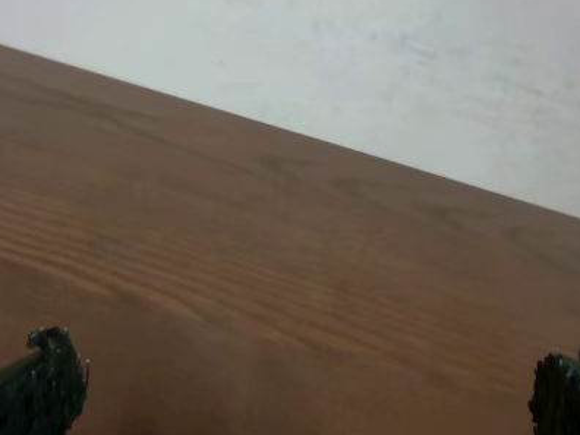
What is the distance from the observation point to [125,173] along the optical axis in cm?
43.4

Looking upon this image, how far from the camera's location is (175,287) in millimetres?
337

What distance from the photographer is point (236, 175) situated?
1.585 ft

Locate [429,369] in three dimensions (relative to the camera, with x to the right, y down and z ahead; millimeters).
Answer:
(100, 108, 336)

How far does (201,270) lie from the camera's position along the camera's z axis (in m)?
0.358

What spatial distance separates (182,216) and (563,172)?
485 millimetres

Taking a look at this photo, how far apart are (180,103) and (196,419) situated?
42.0 centimetres

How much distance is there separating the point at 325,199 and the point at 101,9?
1.133 feet

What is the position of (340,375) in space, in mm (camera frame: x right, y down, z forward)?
(33, 103, 311)

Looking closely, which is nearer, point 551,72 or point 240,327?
point 240,327

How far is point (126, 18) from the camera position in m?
0.557

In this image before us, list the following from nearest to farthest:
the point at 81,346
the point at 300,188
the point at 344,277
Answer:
the point at 81,346, the point at 344,277, the point at 300,188

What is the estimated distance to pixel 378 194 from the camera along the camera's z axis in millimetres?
532

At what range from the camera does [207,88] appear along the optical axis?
591 millimetres

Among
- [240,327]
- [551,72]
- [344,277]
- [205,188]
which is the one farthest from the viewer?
[551,72]

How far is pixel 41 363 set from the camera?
0.089 m

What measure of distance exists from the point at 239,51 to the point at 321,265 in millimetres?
300

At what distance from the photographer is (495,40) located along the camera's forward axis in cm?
52.5

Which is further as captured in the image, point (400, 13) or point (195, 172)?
point (400, 13)

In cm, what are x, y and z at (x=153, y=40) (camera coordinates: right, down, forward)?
(-16.2, -21.1, 56.7)

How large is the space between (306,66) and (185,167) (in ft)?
0.662

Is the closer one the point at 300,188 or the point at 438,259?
the point at 438,259

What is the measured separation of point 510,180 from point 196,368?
491 millimetres
